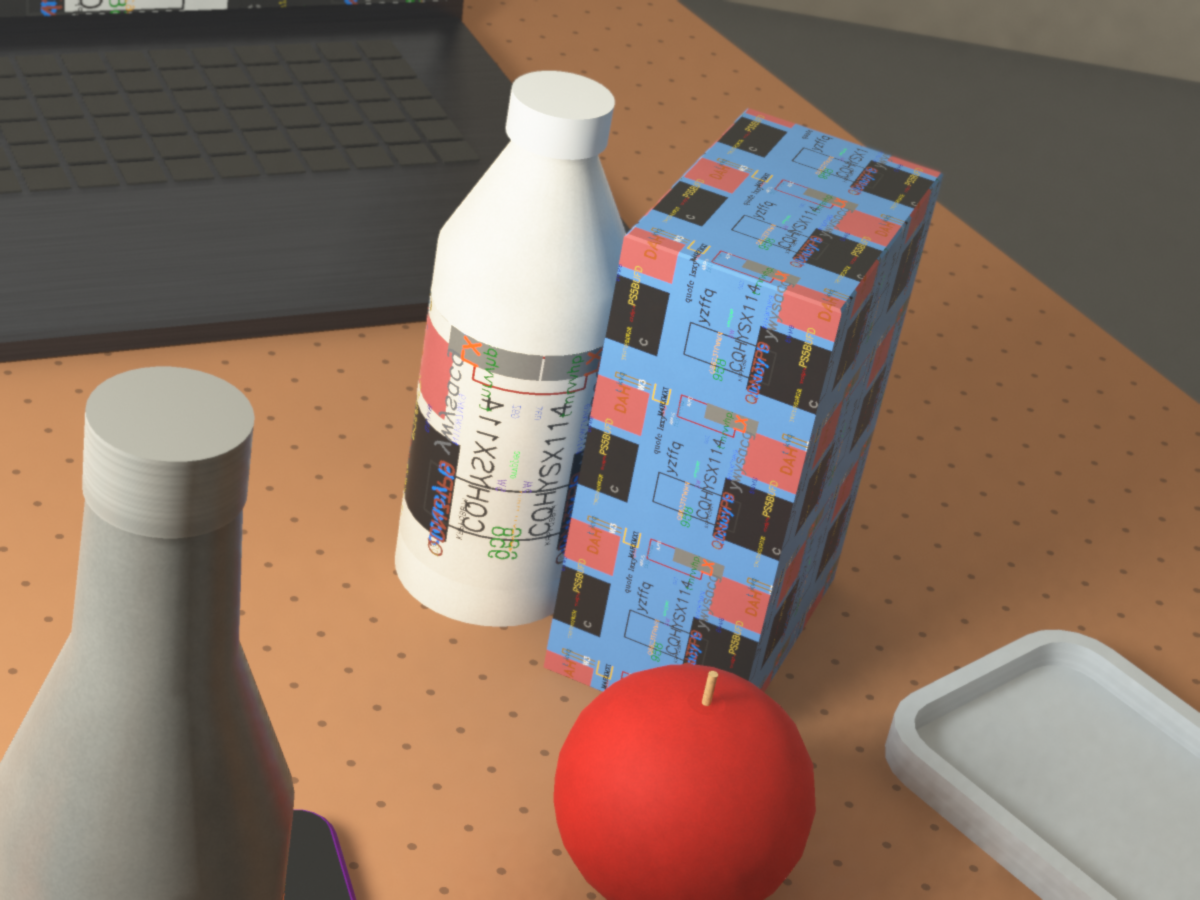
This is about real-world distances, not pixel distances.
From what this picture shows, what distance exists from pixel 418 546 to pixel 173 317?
160 millimetres

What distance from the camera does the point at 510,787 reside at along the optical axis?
0.698 meters

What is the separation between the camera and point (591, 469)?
0.699 meters

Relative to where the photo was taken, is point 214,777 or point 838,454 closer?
point 214,777

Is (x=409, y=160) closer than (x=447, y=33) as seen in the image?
Yes

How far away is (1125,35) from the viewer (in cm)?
311.2

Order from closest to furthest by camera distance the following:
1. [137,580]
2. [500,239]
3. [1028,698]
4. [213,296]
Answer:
1. [137,580]
2. [500,239]
3. [1028,698]
4. [213,296]

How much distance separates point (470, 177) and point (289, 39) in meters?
0.135

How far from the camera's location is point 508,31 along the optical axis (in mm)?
1124

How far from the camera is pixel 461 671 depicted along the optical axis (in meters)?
0.738

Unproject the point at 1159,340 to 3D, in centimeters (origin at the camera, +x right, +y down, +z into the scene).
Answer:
(60.3, -11.8, 255.6)

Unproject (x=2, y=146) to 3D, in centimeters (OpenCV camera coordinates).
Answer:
(-23.6, -12.0, 93.6)

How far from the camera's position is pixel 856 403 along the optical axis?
718mm

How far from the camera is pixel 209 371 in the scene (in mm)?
851

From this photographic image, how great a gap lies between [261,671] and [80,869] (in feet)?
0.885

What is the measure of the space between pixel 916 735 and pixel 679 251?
17.7 centimetres

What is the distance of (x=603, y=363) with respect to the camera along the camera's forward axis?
0.679m
